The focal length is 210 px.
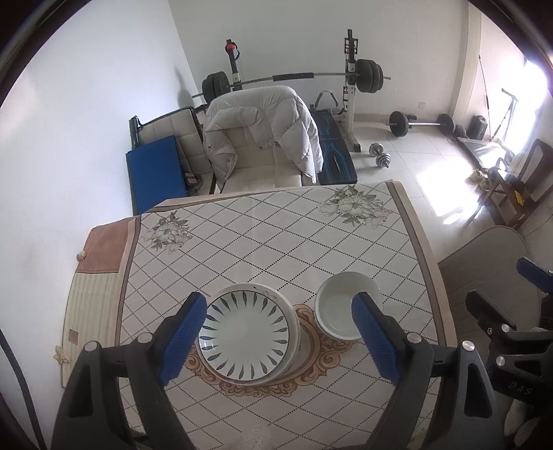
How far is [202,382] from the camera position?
352 millimetres

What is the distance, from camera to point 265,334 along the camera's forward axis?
0.378m

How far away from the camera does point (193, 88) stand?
1623 millimetres

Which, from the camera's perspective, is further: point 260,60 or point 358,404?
point 260,60

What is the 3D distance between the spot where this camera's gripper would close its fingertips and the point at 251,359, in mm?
305

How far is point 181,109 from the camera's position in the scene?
2.940 feet

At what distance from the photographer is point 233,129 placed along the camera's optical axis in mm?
942

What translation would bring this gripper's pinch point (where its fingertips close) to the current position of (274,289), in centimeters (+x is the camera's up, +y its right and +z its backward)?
(-8.2, -0.6, -31.8)

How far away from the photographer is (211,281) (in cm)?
47.9

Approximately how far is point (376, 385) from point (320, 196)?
483mm

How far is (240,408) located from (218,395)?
5.3cm

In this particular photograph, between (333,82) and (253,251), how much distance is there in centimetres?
198.4

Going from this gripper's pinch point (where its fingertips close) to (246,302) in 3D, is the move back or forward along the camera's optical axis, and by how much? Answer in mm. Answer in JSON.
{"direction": "forward", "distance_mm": 283}

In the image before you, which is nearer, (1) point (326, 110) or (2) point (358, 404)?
(2) point (358, 404)

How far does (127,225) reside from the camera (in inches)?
24.50

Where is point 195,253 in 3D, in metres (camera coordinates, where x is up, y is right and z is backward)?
(-0.047, -0.217, -0.526)

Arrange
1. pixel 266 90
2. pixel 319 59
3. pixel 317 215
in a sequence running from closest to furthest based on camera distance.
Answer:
pixel 317 215, pixel 266 90, pixel 319 59

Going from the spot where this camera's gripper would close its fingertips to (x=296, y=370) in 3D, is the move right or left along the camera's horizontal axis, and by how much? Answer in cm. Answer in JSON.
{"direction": "right", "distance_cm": 3.7}

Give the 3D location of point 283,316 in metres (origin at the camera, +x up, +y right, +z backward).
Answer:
(-0.150, 0.010, -0.373)

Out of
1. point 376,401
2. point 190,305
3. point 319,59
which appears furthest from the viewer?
point 319,59

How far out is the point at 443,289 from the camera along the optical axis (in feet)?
1.234

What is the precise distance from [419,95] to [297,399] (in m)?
2.831

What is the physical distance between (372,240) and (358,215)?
0.079m

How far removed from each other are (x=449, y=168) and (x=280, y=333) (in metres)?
2.236

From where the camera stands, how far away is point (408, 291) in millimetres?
395

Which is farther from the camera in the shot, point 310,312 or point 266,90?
point 266,90

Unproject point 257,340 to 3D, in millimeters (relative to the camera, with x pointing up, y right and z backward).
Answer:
(-204, -39, -374)
